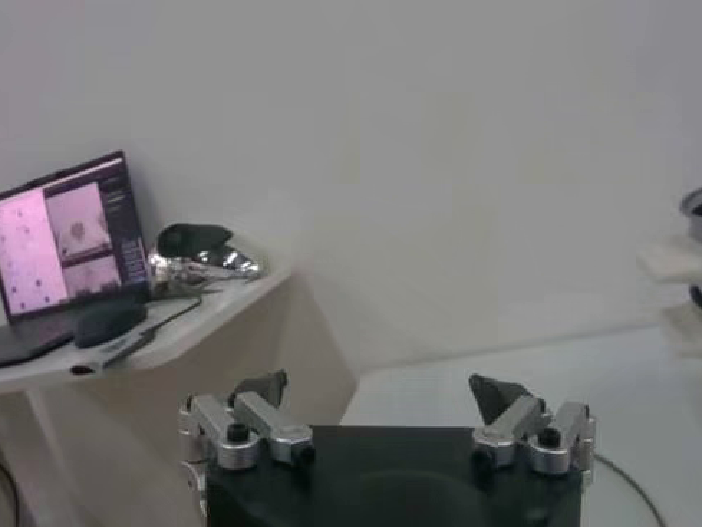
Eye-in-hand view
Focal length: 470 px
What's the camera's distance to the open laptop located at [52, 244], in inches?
34.6 in
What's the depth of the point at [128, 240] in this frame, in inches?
32.5 in
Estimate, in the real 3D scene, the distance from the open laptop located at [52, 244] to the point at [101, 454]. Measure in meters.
0.468 m
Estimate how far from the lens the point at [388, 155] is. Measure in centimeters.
71.2 cm
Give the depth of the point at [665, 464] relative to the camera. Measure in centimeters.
40.8 cm
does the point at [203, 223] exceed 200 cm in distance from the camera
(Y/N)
N
